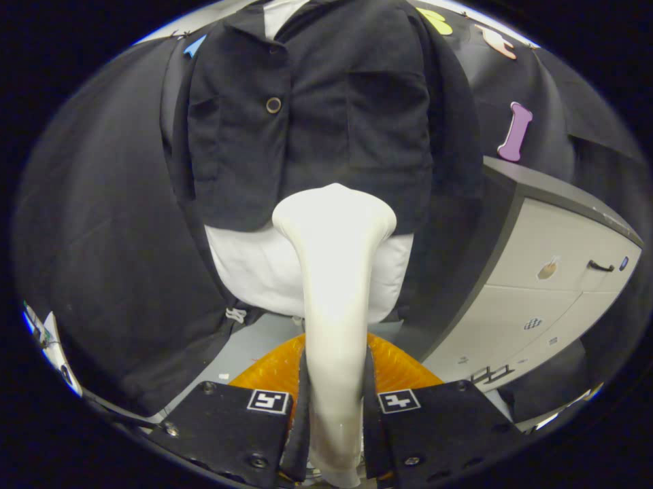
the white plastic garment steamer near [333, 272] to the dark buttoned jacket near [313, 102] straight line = 23.9cm.
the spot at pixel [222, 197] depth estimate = 28.9cm.
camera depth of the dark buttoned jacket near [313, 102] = 21.5cm.
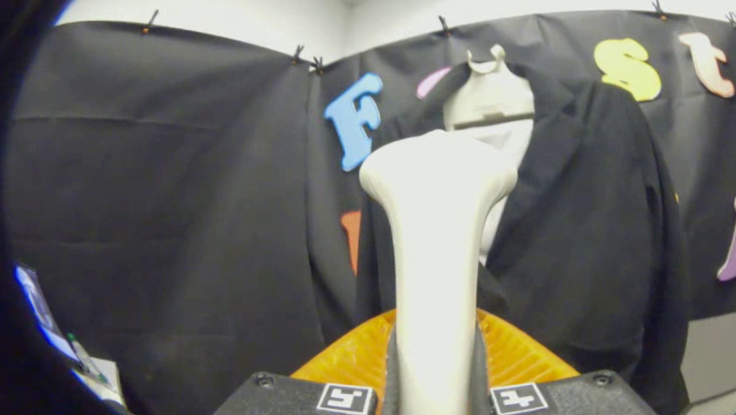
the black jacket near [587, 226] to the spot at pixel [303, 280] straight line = 88.1cm.
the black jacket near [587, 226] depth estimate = 24.7cm.
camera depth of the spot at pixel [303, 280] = 95.6cm.
